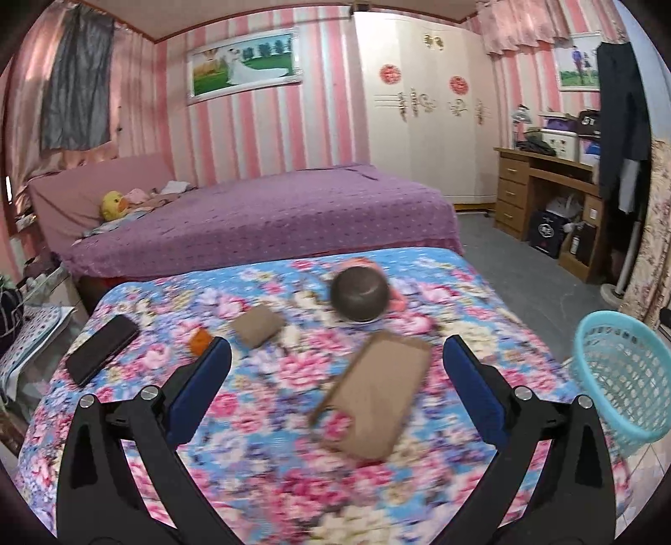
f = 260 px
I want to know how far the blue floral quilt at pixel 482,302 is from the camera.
~31.8 centimetres.
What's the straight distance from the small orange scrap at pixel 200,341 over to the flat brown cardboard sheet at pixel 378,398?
~21.3 centimetres.
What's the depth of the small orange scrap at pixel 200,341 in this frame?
~27.4 centimetres.
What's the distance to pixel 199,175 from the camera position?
~258.5 centimetres.
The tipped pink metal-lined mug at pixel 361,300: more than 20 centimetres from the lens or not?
Yes.
